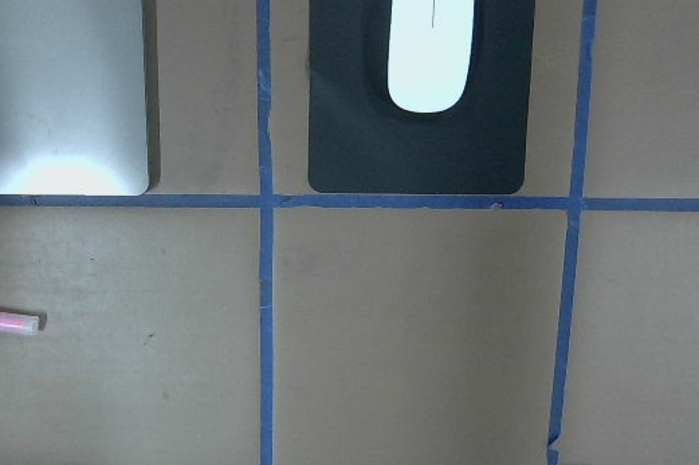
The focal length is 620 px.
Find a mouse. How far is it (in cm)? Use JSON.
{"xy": [431, 28], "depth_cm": 44.1}
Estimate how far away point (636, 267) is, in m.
0.492
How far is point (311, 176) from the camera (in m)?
0.479
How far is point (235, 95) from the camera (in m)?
0.470
